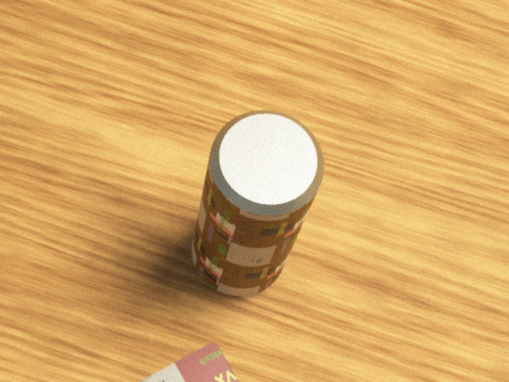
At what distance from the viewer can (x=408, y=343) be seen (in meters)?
0.626

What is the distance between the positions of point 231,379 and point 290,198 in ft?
0.472

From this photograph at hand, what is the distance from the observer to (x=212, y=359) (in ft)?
1.997

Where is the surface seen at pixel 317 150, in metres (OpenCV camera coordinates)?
(0.029, -0.019, 0.517)

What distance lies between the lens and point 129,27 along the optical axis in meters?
0.681

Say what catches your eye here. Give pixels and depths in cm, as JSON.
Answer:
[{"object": "can", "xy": [254, 200], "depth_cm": 50.2}]

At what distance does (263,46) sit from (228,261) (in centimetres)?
17.1

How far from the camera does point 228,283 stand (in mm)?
602

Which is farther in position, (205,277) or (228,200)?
(205,277)

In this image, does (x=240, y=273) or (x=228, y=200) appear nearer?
(x=228, y=200)

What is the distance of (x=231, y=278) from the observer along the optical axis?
59.3 cm

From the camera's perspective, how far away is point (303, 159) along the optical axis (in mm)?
513

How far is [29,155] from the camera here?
0.642 m

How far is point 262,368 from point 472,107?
0.690ft

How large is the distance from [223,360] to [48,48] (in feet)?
0.704

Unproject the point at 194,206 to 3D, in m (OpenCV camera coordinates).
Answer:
(-0.034, 0.009, 0.642)

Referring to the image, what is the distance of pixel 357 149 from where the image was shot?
66.8 centimetres

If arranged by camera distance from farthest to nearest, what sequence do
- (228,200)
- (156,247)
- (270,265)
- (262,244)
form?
1. (156,247)
2. (270,265)
3. (262,244)
4. (228,200)
